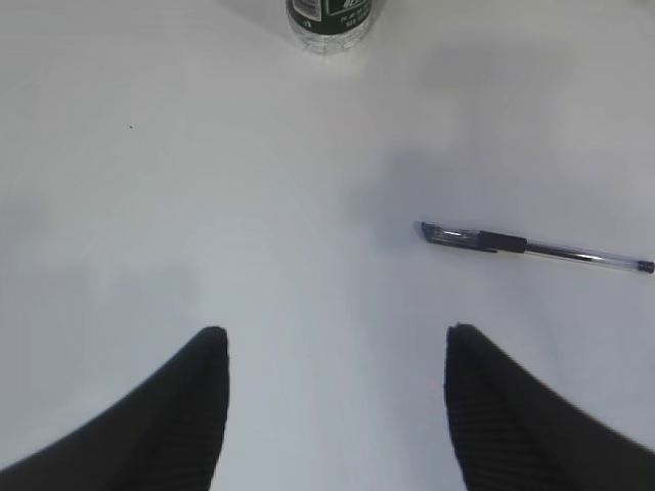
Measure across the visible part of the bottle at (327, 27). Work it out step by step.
Real span ~ 5.4 cm
Endpoints: (292, 27), (368, 27)
Apparent span = 368 - 292 = 76 px
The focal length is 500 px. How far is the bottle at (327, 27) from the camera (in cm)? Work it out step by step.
Distance from the camera = focal length * real span / apparent span = 500 * 5.4 / 76 = 35.5 cm
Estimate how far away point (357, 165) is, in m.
0.349
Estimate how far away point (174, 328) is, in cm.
32.2
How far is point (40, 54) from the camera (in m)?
0.373
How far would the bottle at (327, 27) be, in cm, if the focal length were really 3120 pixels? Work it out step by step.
Distance from the camera = focal length * real span / apparent span = 3120 * 5.4 / 76 = 221.7 cm
